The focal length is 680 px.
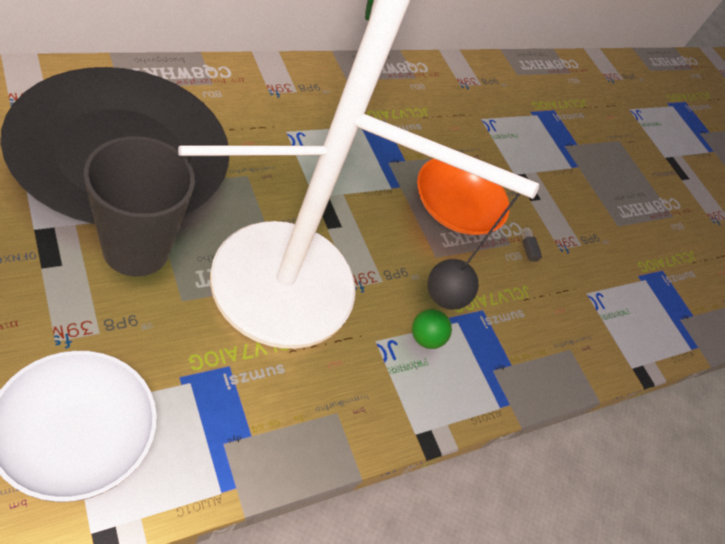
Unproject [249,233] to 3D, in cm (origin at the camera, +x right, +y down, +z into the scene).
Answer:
(-12.1, -4.1, 73.0)

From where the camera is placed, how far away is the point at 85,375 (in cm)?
59.1

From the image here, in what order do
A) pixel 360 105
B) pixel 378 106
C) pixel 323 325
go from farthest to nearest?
pixel 378 106, pixel 323 325, pixel 360 105

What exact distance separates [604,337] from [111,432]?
1.846 ft

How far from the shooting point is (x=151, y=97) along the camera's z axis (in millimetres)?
799

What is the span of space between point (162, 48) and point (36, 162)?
0.34 meters

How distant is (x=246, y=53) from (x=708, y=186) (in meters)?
0.73

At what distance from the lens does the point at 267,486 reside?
0.60 meters

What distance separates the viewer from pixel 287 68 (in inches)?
36.21

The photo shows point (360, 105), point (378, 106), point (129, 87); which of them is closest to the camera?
point (360, 105)

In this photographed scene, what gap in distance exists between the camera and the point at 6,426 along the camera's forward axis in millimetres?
547

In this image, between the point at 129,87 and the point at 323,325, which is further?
the point at 129,87

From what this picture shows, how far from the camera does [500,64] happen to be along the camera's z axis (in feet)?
3.54

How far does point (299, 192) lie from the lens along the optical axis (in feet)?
2.63

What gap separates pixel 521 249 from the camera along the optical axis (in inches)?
33.92

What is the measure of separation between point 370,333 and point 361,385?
6.3cm

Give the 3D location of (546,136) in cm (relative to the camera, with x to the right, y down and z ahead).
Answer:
(27.3, -20.1, 101.0)

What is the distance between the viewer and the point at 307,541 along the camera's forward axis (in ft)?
4.38

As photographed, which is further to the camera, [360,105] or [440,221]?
[440,221]

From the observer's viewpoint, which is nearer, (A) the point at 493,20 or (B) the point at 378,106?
(B) the point at 378,106

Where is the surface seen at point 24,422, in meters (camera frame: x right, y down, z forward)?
(-0.280, 0.124, 0.561)

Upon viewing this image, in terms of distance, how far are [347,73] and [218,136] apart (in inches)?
9.89

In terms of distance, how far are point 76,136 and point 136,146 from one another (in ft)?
0.94
